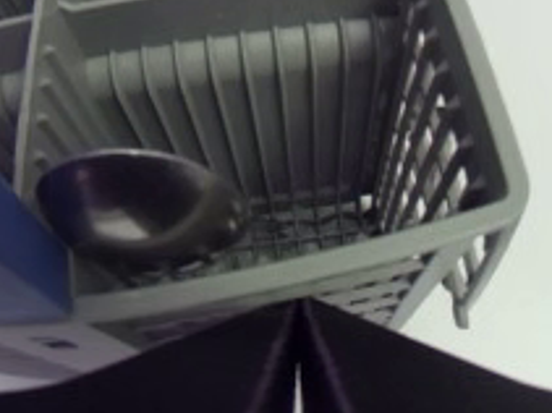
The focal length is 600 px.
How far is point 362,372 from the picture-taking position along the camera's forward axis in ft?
0.207

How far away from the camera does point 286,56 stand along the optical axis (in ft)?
0.508

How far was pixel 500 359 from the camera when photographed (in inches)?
7.19

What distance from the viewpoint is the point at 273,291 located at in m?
0.095

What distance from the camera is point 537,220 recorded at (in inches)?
7.86

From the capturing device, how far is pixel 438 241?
9.9 cm

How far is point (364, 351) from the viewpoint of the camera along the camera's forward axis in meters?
0.070

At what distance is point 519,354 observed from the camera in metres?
0.183

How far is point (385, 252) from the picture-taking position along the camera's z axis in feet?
0.322
